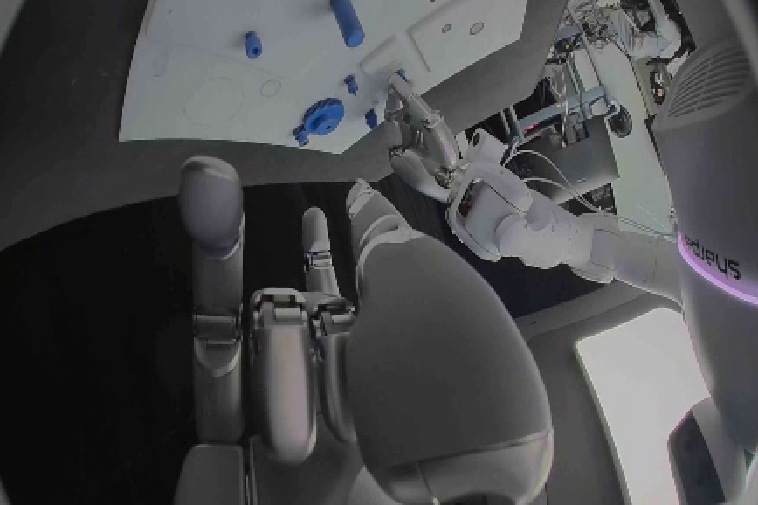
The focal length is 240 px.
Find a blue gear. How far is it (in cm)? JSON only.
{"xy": [322, 119], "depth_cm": 29.9}
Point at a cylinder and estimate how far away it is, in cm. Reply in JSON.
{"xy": [341, 6], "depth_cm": 13.7}
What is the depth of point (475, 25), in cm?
21.9
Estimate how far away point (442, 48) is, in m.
0.255
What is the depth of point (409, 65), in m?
0.277
